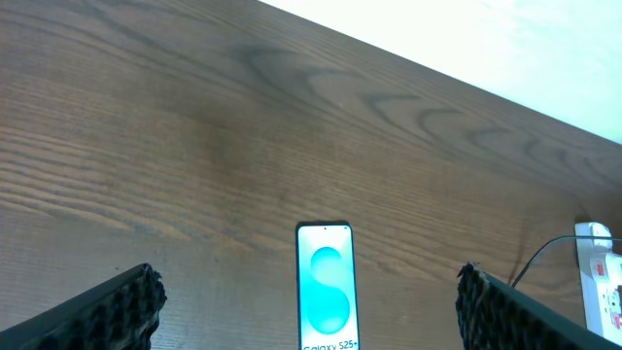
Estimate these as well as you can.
[request] Give me the depth of pixel <66, 121>.
[reply] Roughly 33.8 centimeters
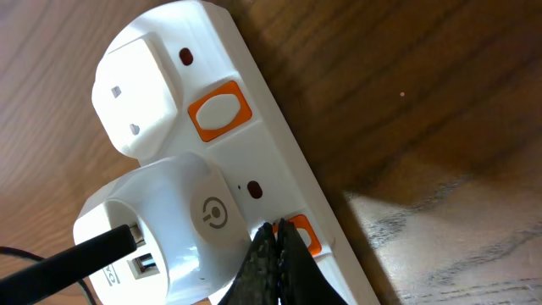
[request] Give me the depth of pixel <261, 146>.
[reply] Roughly 9.8 centimeters
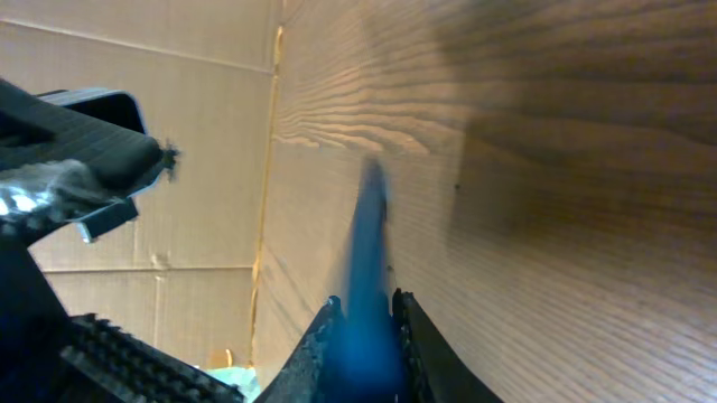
[request] Give me the depth of pixel <205, 333>.
[reply] Roughly 70.0 centimeters
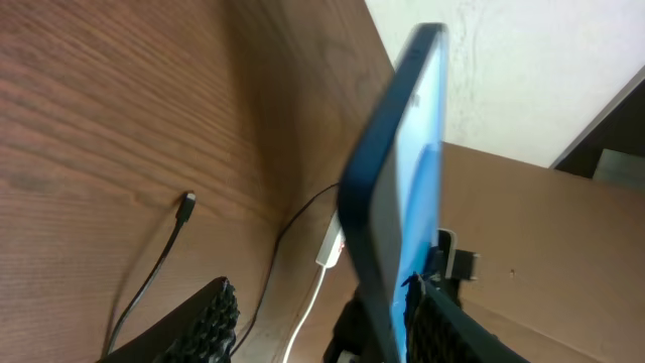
[request] Give me the depth of pixel <490, 268>.
[reply] Roughly 87.9 centimeters
